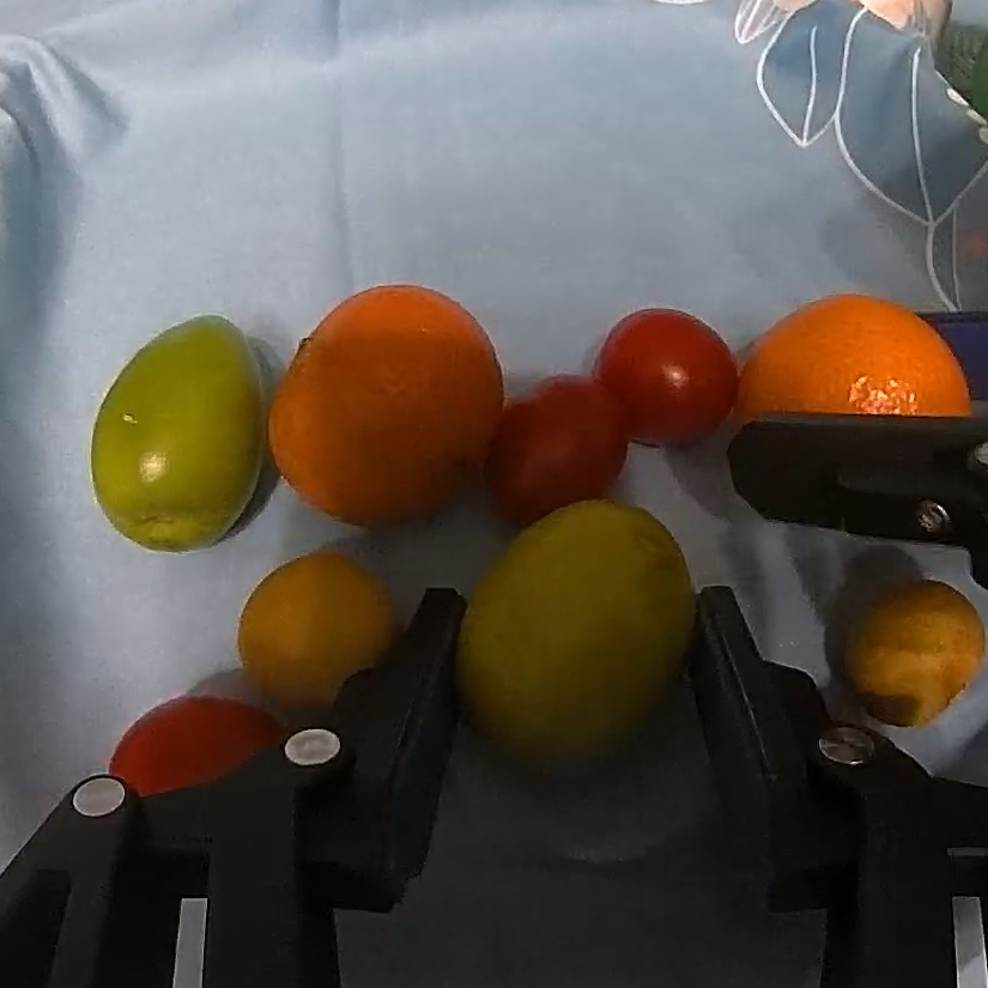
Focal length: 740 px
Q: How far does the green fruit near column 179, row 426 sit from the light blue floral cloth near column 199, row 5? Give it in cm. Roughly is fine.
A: 16
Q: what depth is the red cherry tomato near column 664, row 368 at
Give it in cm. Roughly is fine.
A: 14
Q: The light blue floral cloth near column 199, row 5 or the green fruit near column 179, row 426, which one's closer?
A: green fruit
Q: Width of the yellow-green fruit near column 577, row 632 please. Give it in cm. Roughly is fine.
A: 4
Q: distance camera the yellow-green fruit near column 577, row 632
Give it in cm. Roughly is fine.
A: 10
